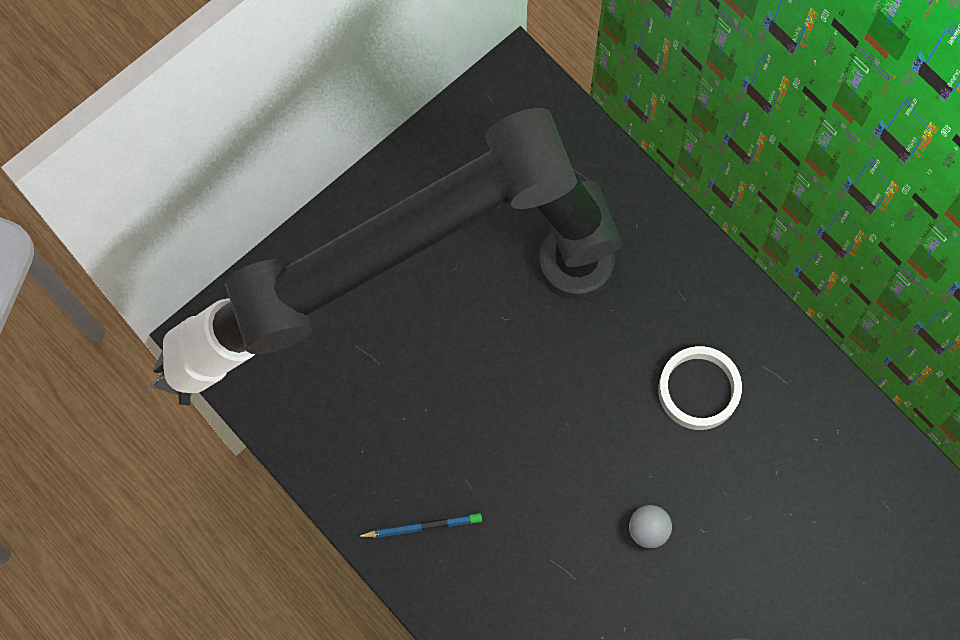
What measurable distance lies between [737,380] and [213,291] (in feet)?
2.036

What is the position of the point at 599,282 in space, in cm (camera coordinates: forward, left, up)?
(192.7, -13.8, 4.3)

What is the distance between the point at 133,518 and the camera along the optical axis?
2.619 metres

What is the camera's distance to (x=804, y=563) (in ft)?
6.142

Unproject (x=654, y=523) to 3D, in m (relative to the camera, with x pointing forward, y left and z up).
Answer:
(1.838, -0.193, -0.225)

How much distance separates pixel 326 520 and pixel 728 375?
0.491 m

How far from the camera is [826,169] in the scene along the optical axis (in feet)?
6.786

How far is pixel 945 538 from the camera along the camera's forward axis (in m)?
1.878

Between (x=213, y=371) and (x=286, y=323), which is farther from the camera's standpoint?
(x=213, y=371)

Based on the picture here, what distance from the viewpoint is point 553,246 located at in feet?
6.361

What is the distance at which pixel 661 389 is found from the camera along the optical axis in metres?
1.903

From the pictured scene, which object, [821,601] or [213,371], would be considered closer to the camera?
[213,371]

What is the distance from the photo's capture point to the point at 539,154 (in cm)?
154.0

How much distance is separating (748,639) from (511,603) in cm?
26.8

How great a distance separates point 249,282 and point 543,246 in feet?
1.472

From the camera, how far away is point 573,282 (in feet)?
6.322

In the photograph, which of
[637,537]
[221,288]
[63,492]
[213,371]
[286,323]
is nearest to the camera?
[286,323]

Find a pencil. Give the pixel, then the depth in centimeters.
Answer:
(424, 526), 187.9 centimeters
